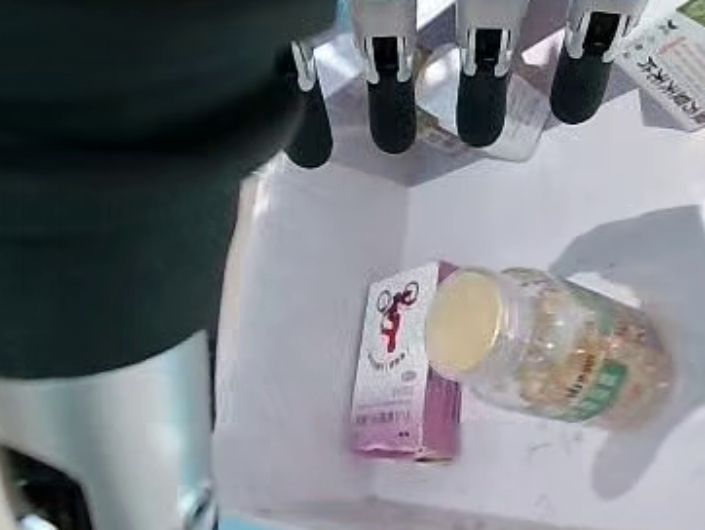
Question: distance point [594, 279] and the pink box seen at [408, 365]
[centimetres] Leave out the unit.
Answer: 11.7

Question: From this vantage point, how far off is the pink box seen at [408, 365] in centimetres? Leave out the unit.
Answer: 33.6

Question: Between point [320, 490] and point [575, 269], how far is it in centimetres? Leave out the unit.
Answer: 19.2

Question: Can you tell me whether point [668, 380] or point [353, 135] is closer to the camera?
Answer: point [668, 380]

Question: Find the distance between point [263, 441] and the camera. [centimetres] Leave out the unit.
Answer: 34.9

